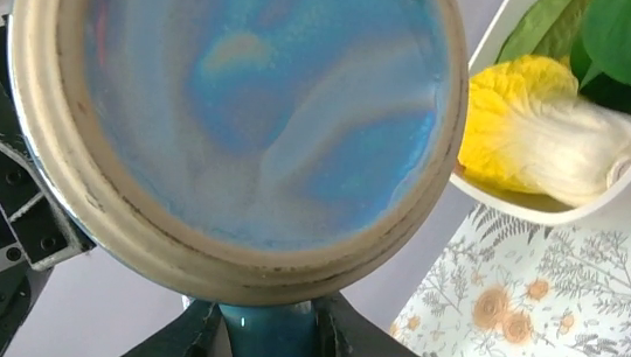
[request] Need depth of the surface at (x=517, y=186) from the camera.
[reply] approx. 18.3 in
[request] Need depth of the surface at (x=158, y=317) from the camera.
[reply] approx. 25.2 in
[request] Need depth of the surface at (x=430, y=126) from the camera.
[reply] approx. 3.8 in
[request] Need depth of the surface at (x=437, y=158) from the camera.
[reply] approx. 3.7 in
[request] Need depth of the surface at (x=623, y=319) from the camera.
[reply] approx. 15.0 in
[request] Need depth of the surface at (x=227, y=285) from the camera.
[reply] approx. 3.4 in
